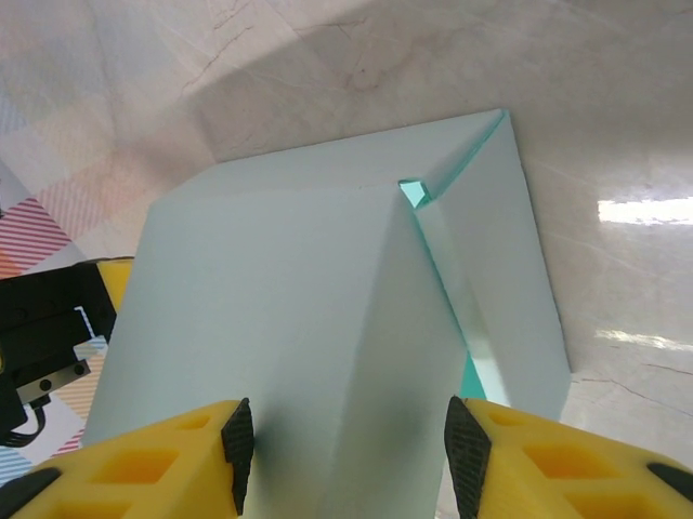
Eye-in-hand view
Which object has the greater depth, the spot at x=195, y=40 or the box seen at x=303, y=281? The spot at x=195, y=40
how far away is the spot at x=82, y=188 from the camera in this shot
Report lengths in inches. ~15.8 inches
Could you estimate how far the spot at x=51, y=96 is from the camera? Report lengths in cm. ~29.7 centimetres
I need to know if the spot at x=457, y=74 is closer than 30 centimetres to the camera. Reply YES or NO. YES
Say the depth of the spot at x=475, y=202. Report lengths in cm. ~9.5 centimetres
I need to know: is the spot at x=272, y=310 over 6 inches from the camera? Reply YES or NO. NO
